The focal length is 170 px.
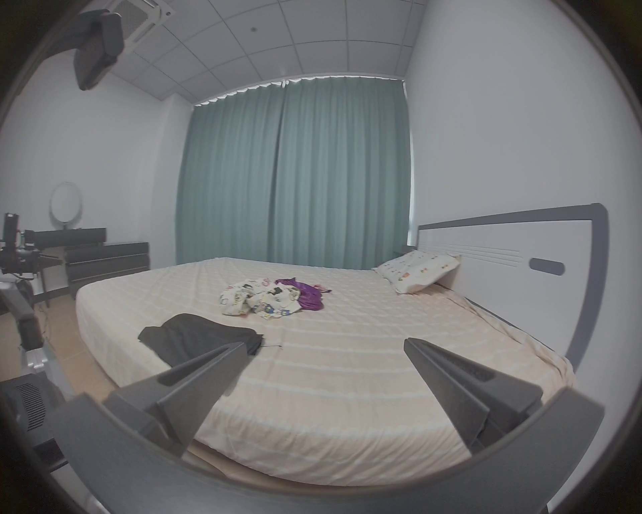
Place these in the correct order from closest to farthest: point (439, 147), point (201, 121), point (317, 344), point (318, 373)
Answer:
point (318, 373) < point (317, 344) < point (439, 147) < point (201, 121)

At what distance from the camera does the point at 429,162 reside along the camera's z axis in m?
1.259

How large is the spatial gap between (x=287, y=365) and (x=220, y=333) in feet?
0.691

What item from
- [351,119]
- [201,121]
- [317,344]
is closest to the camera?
[317,344]

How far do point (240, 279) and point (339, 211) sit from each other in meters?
1.307

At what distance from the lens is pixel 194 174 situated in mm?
2085

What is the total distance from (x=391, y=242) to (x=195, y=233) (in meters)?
2.664

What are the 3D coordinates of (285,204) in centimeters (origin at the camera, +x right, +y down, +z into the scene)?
(-41.2, -61.7, 196.4)

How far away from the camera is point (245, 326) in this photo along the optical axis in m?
0.503

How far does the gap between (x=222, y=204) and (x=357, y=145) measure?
185.7cm

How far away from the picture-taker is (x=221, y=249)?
7.041 feet

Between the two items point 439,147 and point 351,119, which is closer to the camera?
point 439,147

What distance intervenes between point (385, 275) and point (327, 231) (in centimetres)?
90.6

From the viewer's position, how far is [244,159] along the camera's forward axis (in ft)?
6.428

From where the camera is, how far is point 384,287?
1030mm

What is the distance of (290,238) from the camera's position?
200.4cm

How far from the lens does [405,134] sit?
165.3 cm

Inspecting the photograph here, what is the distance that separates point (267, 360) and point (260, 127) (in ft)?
8.379

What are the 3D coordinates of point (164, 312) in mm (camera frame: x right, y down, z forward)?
(-570, 199, 484)

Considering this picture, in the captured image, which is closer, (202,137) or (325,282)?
(325,282)

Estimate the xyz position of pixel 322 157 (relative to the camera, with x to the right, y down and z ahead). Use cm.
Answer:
(2.6, -115.6, 184.3)

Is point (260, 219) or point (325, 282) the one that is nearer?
point (325, 282)

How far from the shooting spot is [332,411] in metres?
0.244
